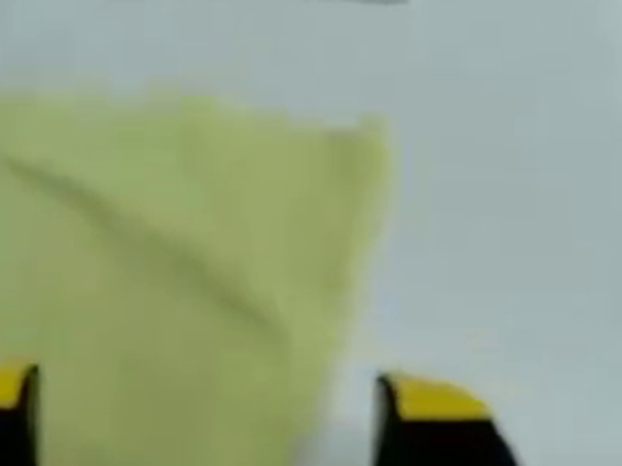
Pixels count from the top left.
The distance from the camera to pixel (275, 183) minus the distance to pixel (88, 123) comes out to -3.0 cm.
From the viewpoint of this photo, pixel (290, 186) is 19.0 cm away.
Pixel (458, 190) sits 18.3 cm from the camera.
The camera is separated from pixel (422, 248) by 17.0 cm.
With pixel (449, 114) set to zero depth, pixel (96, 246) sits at -3.3 cm.
